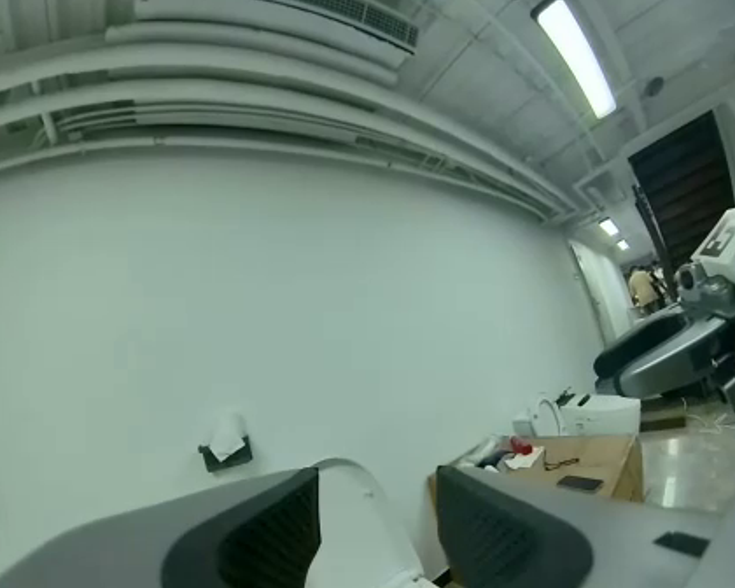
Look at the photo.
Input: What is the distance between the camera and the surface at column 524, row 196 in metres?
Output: approx. 2.67m
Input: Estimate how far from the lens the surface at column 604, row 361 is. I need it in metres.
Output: approx. 0.19m
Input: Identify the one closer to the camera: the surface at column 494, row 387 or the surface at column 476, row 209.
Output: the surface at column 494, row 387
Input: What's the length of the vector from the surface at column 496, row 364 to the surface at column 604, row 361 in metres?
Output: approx. 1.65m
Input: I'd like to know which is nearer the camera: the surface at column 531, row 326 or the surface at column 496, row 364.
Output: the surface at column 496, row 364
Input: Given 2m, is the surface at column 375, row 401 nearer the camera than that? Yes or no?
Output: yes
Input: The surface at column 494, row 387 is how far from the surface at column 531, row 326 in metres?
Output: approx. 0.86m
